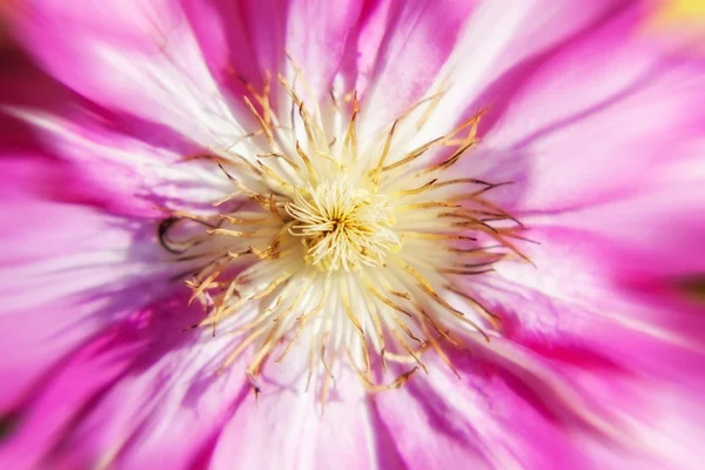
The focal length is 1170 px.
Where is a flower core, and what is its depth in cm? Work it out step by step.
Position in the image: (343, 226)
Opposite edges: (287, 203), (400, 247)
Size in the image = √((400 - 287)² + (247 - 203)²) = 121 px
Actual size ≈ 1.2 cm
Distance = focal length · actual size / size in the image = 1170 · 1.2 / 121 = 11.6 cm
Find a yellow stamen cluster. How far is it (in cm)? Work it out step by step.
Position in the image: (343, 240)
Opposite edges: (160, 236), (516, 236)
Size in the image = 516 - 160 = 356 px
Actual size ≈ 3.6 cm
Distance = focal length · actual size / size in the image = 1170 · 3.6 / 356 = 11.8 cm
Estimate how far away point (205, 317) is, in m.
0.12
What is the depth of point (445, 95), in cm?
11.3
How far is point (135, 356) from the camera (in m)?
0.12
